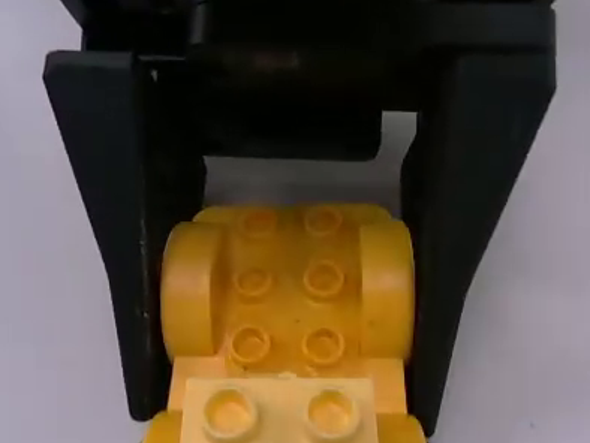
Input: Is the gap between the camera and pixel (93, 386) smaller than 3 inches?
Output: No
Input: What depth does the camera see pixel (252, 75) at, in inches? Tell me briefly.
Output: The camera sees pixel (252, 75) at a depth of 4.9 inches.
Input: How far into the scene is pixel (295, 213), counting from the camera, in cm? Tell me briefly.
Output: The estimated depth of pixel (295, 213) from the camera is 13.5 centimetres.
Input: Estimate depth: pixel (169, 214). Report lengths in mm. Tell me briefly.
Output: The camera sees pixel (169, 214) at a depth of 132 millimetres.
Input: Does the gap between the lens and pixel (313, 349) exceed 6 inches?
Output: No
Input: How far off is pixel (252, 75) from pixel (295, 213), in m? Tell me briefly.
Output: The straight-line distance between pixel (295, 213) and pixel (252, 75) is 0.031 metres.
